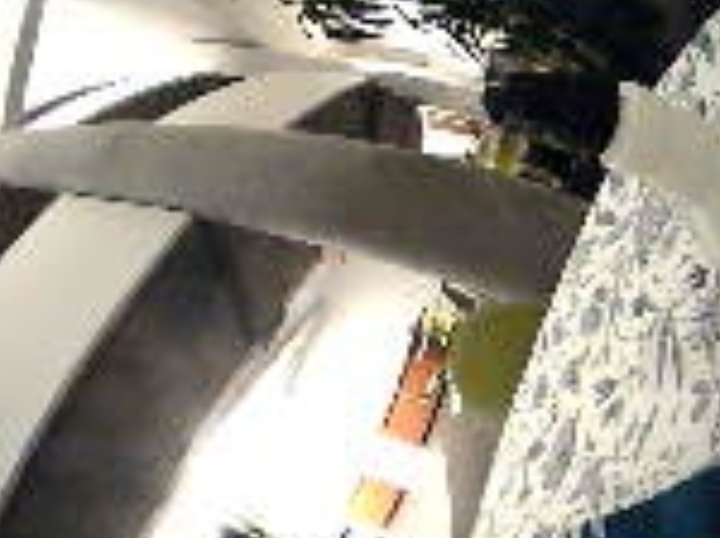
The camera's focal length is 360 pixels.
Prompt: Is the spot at pixel <333, 232> further back in the scene than the spot at pixel <88, 199>? Format: JSON
Response: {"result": false}

Prompt: Is the spot at pixel <165, 434> further back in the scene than the spot at pixel <117, 453>? Format: JSON
Response: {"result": true}

Prompt: Is the spot at pixel <64, 314> further back in the scene than the spot at pixel <156, 357>? Format: JSON
Response: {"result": false}

Prompt: So how far away from us is the spot at pixel <141, 305> in this picture? Measure in m. No need to be exact. Format: JSON
Response: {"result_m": 1.8}

Prompt: how far the spot at pixel <165, 434> from the spot at pixel <117, 453>
Measure in m. No need to be exact. Format: JSON
Response: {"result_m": 0.5}

